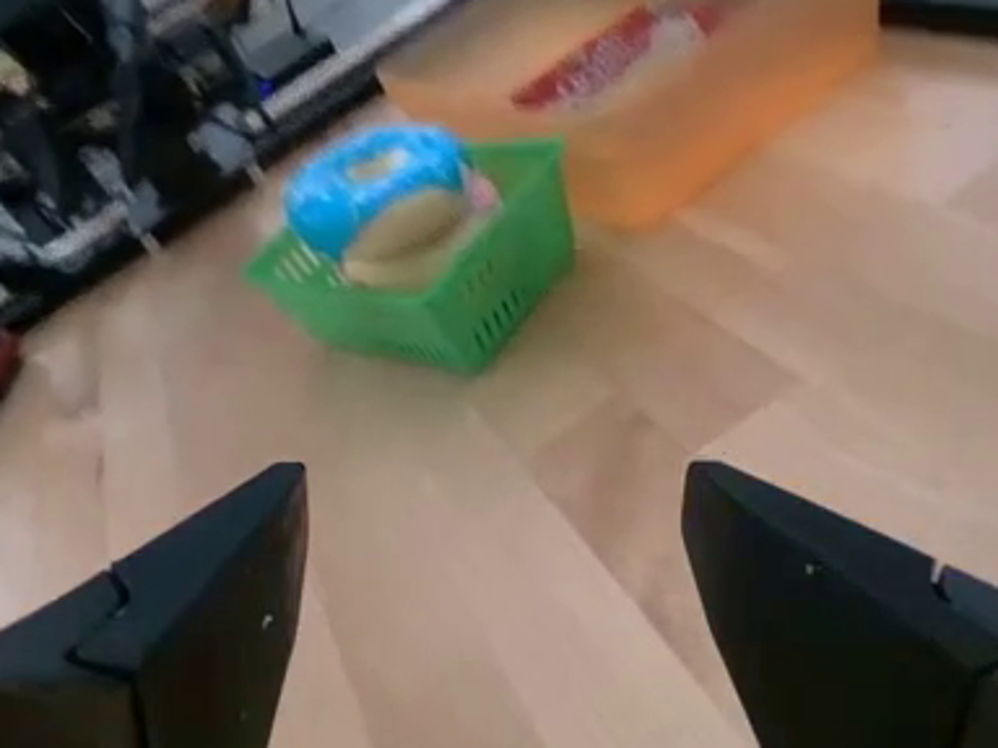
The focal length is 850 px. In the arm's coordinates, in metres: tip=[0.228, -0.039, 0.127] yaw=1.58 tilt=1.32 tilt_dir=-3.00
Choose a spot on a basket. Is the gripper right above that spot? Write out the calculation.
Basket: pixel (419, 284)
Going straight down, the gripper lands: below the image
Offset right in the image ~ -0.061 m
Offset up in the image ~ 0.222 m
Image right, in the arm's axes = (cos(yaw), sin(yaw)) = (cos(1.58), sin(1.58)) = (-0.009, 1.000)
Image up, in the arm's axes = (-sin(yaw), cos(yaw)) = (-1.000, -0.009)
Move = offset right * image right + offset up * image up = -0.061 * (-0.009, 1.000) + 0.222 * (-1.000, -0.009) = (-0.221, -0.063) m
Target = tip + move = (0.228, -0.039) + (-0.221, -0.063) = (0.007, -0.102) m
Length of the move = sqrt((-0.221)**2 + (-0.063)**2) = 0.230 m
Lined up (within 0.02 m)? 0.230 >= 0.02, so no
